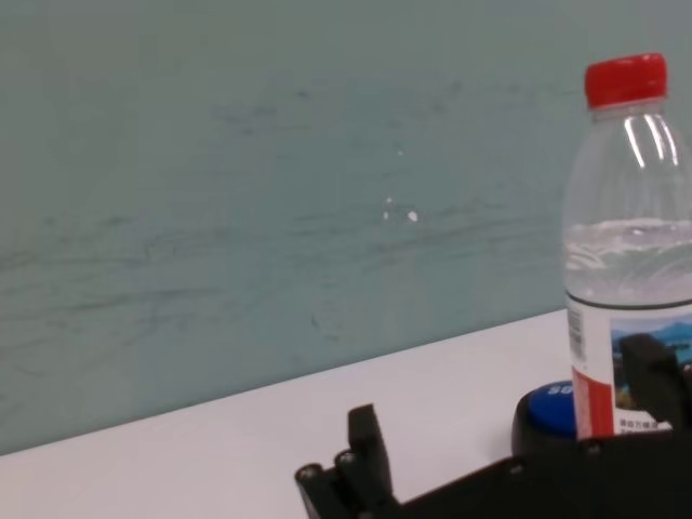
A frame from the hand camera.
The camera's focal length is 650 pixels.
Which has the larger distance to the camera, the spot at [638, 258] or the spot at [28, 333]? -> The spot at [28, 333].
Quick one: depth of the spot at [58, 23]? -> About 45.8 centimetres.
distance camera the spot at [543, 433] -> About 36.8 centimetres.
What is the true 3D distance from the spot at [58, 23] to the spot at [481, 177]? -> About 36.6 centimetres.
